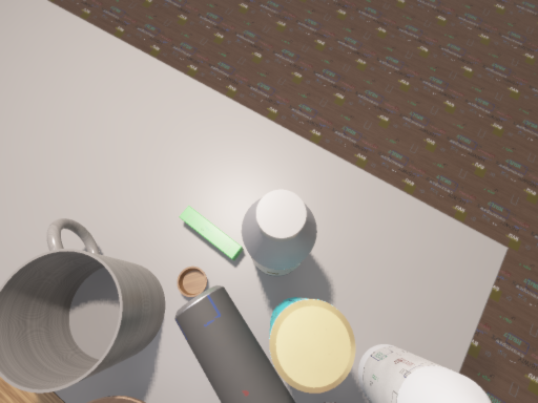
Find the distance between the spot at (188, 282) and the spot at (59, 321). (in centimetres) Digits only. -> 12.4
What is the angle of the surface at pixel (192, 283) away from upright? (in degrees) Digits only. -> 90
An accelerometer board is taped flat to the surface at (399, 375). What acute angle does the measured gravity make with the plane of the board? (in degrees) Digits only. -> 0
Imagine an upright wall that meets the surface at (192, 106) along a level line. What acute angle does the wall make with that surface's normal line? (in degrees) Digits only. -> 0
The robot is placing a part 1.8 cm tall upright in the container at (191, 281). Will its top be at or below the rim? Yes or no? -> no
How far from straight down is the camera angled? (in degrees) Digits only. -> 17
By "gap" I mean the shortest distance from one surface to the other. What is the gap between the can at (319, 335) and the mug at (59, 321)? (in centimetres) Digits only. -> 10.8
